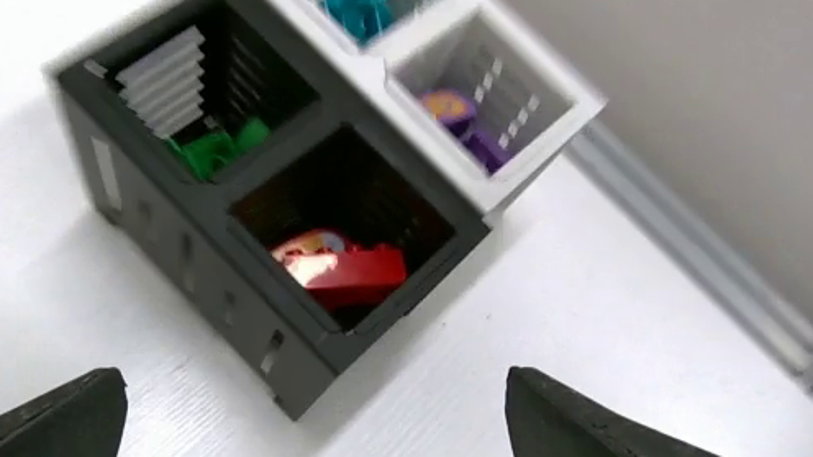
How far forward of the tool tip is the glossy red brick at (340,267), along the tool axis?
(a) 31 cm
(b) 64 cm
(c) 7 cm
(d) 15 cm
d
